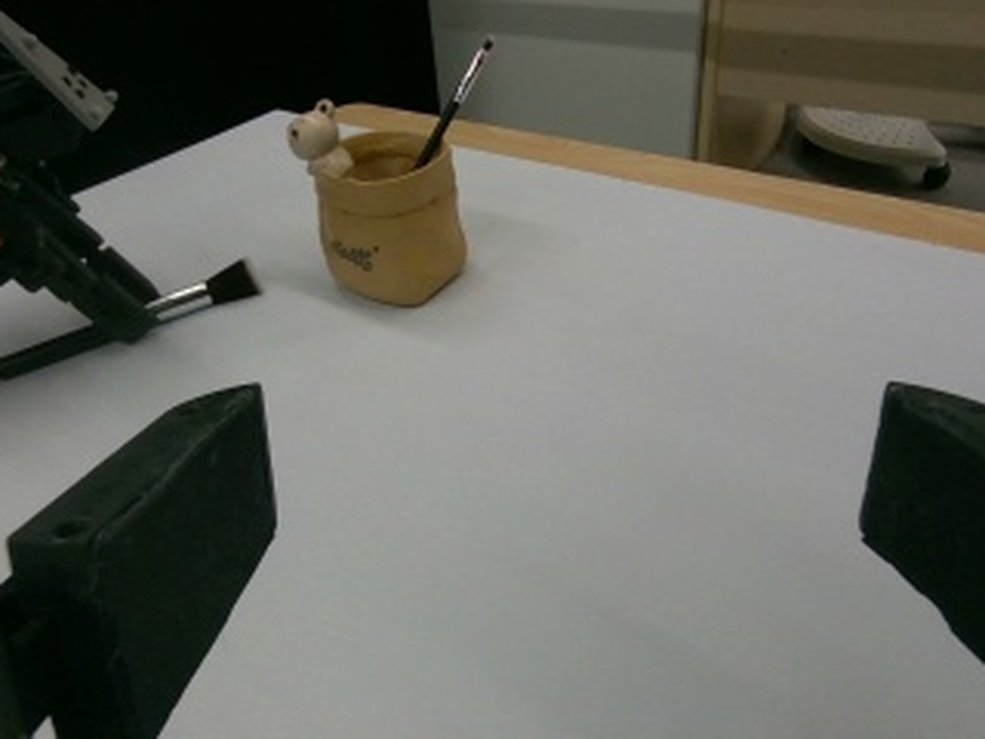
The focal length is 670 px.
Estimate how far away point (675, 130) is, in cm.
152.3
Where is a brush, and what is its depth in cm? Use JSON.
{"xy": [232, 284], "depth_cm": 40.0}
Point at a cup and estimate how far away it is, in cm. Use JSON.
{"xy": [386, 204], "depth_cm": 34.2}
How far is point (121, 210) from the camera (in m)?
0.528
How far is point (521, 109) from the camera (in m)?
1.672
